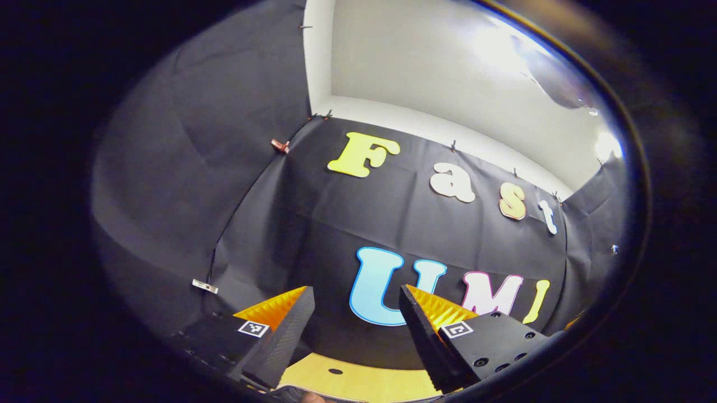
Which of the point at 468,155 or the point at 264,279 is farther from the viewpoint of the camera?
the point at 468,155

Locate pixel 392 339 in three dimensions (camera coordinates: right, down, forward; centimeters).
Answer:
(10.8, 54.2, 46.5)

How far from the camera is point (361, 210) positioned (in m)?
0.694

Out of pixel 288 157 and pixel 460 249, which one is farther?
pixel 288 157

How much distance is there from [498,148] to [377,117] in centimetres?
118.2

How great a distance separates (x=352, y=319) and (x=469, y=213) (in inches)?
26.57

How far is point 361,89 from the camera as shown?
1605mm

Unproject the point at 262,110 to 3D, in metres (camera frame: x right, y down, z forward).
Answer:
(-0.436, -0.471, 0.600)

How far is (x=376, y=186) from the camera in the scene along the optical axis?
0.756m

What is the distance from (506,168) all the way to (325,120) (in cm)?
130.6

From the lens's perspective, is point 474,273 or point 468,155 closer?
point 474,273

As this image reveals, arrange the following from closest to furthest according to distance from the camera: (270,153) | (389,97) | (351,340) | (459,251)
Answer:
(351,340)
(459,251)
(270,153)
(389,97)

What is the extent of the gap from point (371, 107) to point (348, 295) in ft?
5.831

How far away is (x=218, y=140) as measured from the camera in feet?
1.487

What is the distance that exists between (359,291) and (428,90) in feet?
6.091

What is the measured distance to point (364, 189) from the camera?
29.32 inches

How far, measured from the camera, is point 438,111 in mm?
1490

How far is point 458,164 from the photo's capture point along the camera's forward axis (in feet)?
2.808

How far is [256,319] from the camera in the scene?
0.237 feet

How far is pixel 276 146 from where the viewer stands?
780 millimetres

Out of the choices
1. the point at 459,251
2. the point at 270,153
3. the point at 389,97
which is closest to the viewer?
the point at 459,251

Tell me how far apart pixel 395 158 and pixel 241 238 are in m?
0.807

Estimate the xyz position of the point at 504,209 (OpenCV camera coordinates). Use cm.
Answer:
(72.3, 2.2, 71.4)
